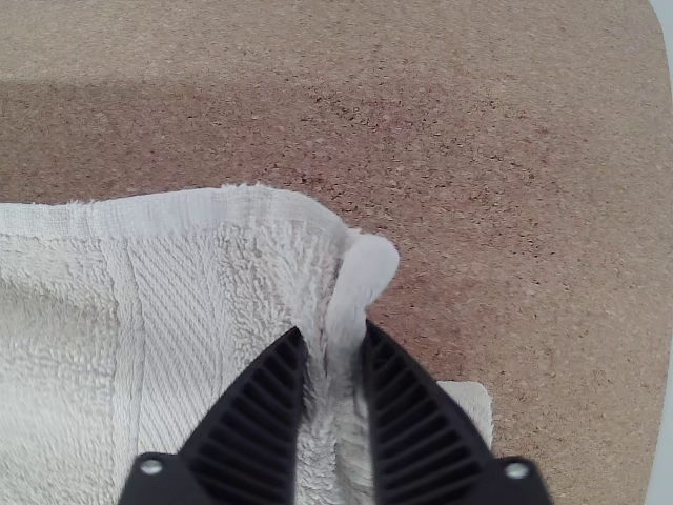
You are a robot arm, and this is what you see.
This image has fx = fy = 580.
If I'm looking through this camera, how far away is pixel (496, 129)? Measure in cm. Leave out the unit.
17.4

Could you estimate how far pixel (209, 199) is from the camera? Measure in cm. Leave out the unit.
16.1

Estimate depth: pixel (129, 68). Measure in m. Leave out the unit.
0.171

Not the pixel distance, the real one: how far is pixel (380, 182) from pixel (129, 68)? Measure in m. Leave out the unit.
0.092

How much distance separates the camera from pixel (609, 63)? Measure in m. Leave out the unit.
0.182

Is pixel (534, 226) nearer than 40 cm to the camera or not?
Yes.

